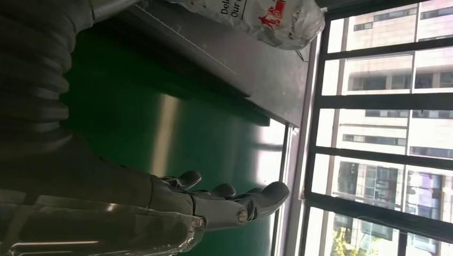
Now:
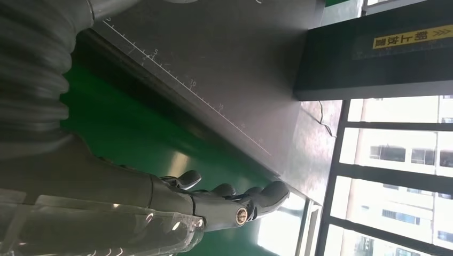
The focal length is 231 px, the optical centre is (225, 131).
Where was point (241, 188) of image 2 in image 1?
[219, 116]
